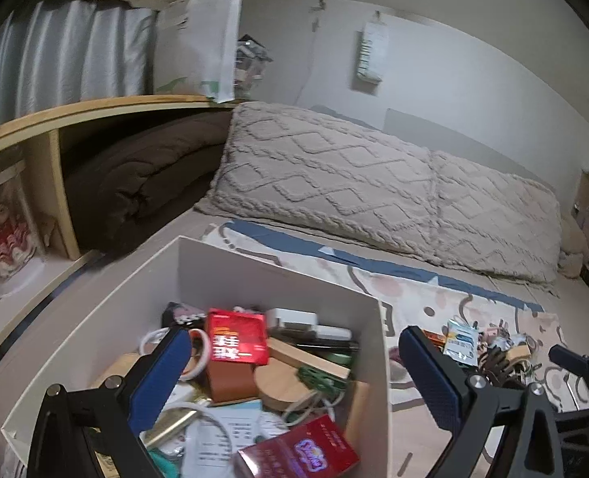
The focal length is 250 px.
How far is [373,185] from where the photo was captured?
2.102ft

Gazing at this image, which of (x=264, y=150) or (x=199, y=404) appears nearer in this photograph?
(x=199, y=404)

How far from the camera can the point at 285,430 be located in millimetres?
180

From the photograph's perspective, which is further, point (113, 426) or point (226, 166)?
point (226, 166)

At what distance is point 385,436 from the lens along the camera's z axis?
12.9 cm

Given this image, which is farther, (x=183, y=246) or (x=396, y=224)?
(x=396, y=224)

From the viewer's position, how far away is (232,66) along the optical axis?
2.000 feet

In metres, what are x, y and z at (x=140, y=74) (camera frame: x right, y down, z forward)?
(-0.511, -0.571, 0.583)

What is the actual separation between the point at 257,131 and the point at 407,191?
45.4 cm

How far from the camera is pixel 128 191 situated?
0.362 metres

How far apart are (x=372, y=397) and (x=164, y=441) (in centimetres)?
18.5

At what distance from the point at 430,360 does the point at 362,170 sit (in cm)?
63.1

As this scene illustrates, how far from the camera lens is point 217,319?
248 millimetres

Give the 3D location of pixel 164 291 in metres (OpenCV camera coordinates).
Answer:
(-0.163, 0.064, 0.279)

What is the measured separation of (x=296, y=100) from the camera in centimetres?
105.5

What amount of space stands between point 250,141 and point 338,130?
0.251m

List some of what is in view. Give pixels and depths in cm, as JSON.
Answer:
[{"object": "white box", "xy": [279, 279], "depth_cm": 28.7}]

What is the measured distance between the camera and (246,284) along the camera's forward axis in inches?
11.63
